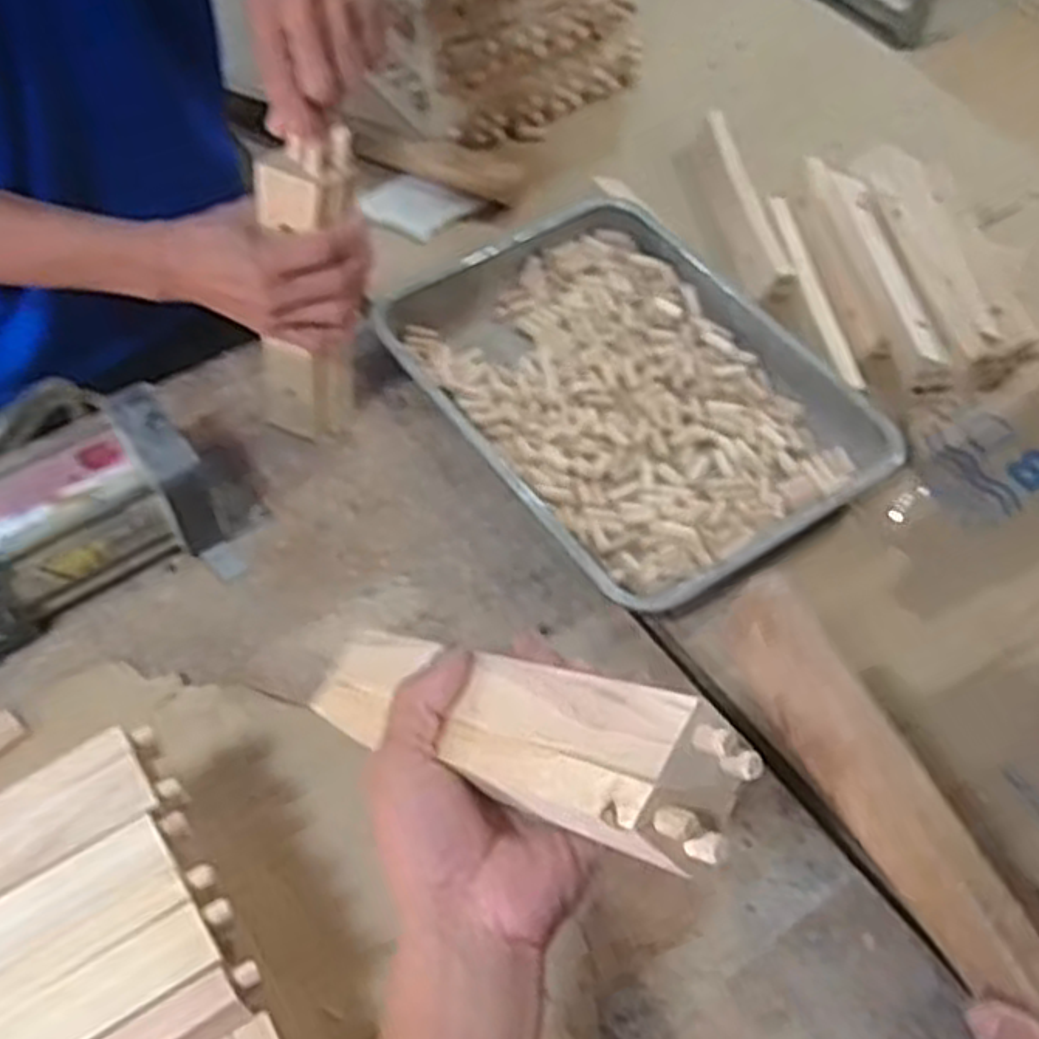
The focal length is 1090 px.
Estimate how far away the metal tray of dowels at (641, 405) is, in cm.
92.7
